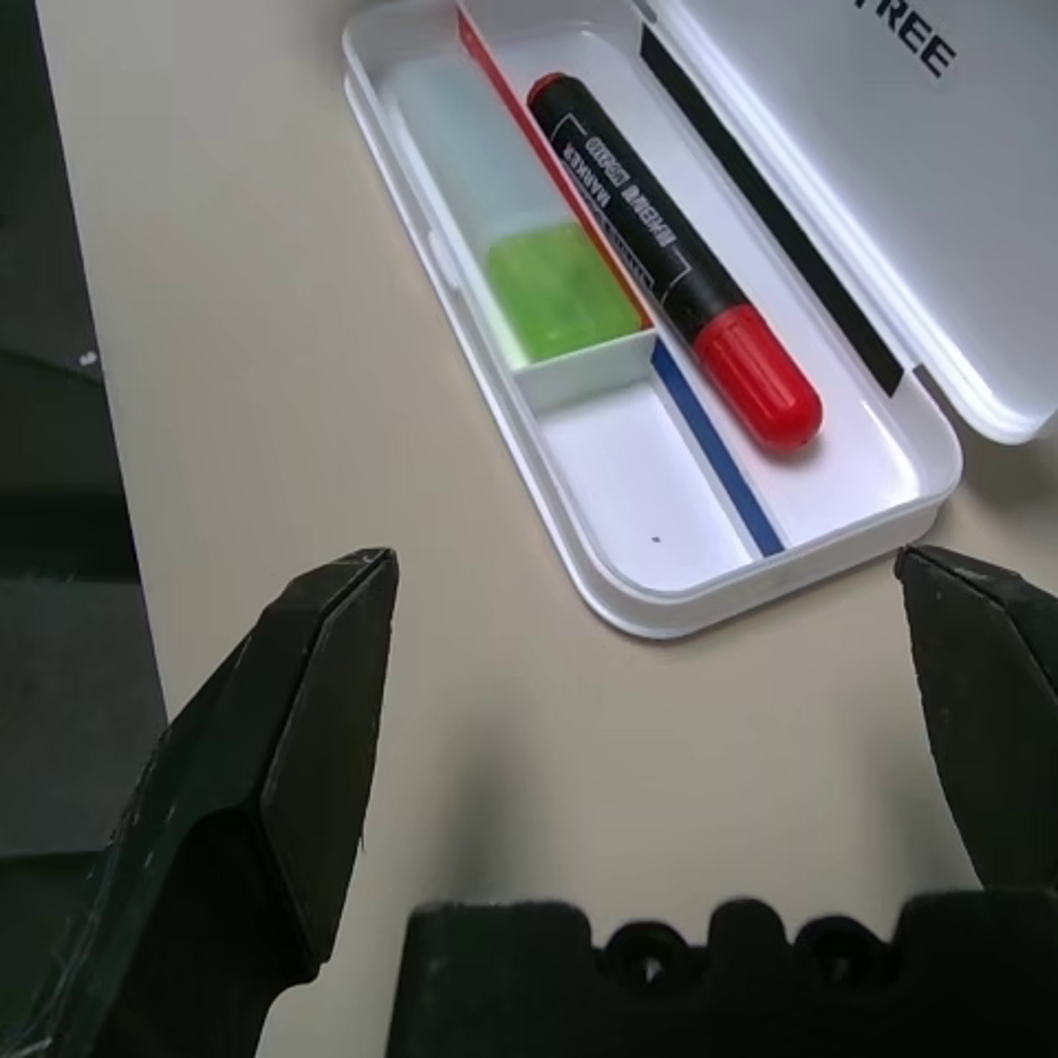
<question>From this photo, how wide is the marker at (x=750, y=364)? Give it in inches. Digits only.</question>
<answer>0.6</answer>
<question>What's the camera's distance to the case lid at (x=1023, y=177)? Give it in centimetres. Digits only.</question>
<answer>15.9</answer>
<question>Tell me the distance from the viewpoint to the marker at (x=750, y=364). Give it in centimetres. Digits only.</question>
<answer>18.8</answer>
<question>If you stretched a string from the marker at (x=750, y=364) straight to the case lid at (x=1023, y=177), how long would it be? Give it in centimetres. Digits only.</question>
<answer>6.1</answer>
